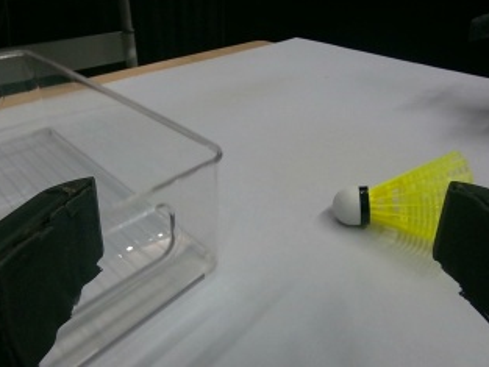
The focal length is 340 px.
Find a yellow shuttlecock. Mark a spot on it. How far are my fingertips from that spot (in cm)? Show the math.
Where the fingertips would meet: at (265, 202), depth ≈ 11.4 cm
Yellow shuttlecock: at (400, 205), depth ≈ 22.3 cm
Ahead = object depth - fingertip depth = 22.3 - 11.4 = 10.9 cm
Right of the fingertips ≈ 9.9 cm
Down from the fingertips ≈ 0.9 cm
Straight-line distance = √(ahead² + right² + down²) = √(10.9² + 9.9² + 0.9²) = 14.8 cm
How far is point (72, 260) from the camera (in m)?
0.075
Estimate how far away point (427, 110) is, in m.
0.428
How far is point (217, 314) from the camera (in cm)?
18.0
